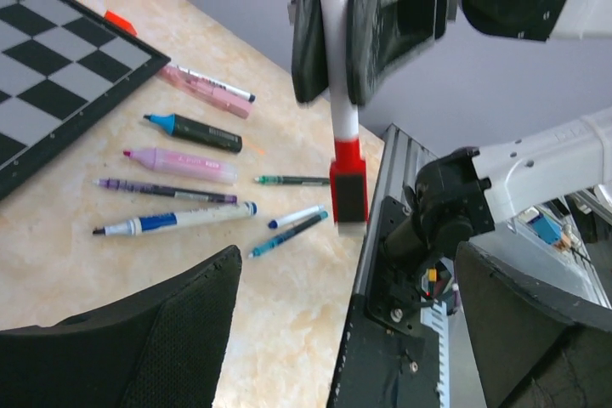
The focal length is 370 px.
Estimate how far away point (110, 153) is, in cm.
32.3
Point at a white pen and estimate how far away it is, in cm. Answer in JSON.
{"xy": [148, 224], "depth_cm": 29.1}
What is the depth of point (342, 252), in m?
0.419
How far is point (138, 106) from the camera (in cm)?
37.3
